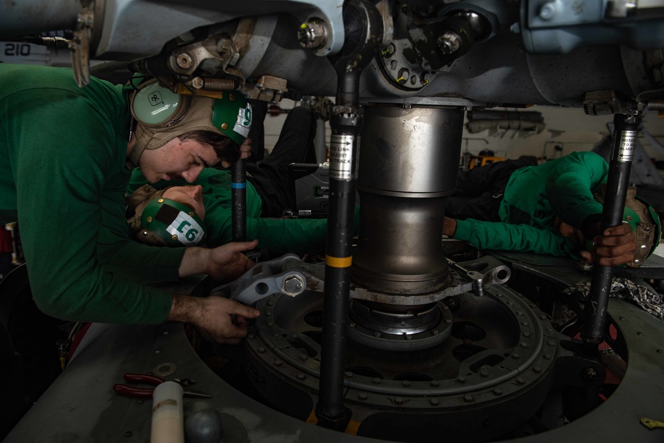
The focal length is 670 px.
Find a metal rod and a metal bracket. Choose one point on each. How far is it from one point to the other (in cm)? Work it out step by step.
Metal rod: at (611, 220), depth ≈ 136.7 cm
Metal bracket: at (314, 280), depth ≈ 133.3 cm
Offset across the image ≈ 61.7 cm
Depth offset = 136.7 - 133.3 = 3.4 cm
Distance = sqrt(offset across the image^2 + depth offset^2) = sqrt(61.7^2 + 3.4^2) = 61.8 cm
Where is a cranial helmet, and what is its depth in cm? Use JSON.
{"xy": [184, 116], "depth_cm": 136.1}
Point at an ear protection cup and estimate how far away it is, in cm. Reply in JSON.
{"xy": [156, 104], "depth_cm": 132.6}
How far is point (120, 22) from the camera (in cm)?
94.0
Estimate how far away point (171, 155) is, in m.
1.418
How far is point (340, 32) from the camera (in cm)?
97.4
